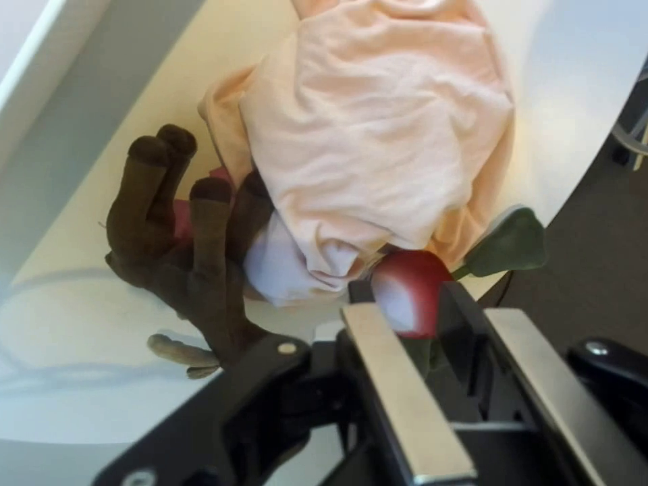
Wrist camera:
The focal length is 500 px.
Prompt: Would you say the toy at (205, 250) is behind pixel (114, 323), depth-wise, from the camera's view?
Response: No

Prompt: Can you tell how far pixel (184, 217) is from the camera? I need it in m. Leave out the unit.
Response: 0.378

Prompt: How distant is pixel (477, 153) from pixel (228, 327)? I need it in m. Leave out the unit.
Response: 0.221

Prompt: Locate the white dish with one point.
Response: Not in this picture

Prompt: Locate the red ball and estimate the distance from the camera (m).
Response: (414, 290), 0.441 m

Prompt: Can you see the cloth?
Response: Yes

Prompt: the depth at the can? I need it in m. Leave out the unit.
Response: No can in view

